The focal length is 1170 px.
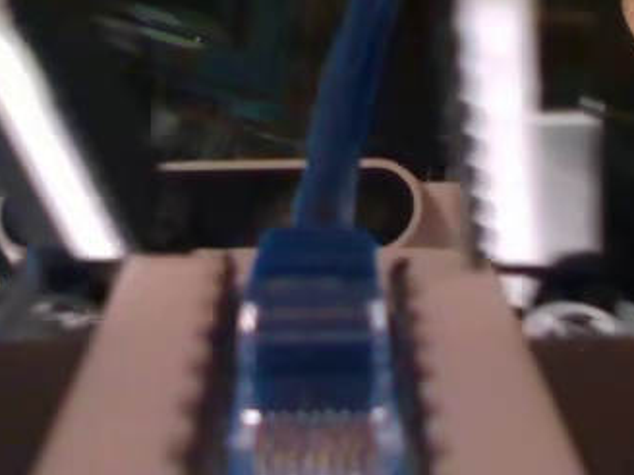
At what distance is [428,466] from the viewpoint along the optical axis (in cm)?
8.6

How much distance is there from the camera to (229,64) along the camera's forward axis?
2.993m

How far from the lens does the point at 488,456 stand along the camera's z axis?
86mm

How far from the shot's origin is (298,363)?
4.56 inches

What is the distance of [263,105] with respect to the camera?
3.003 m

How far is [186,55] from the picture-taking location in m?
2.983

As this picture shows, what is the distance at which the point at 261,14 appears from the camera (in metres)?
2.969
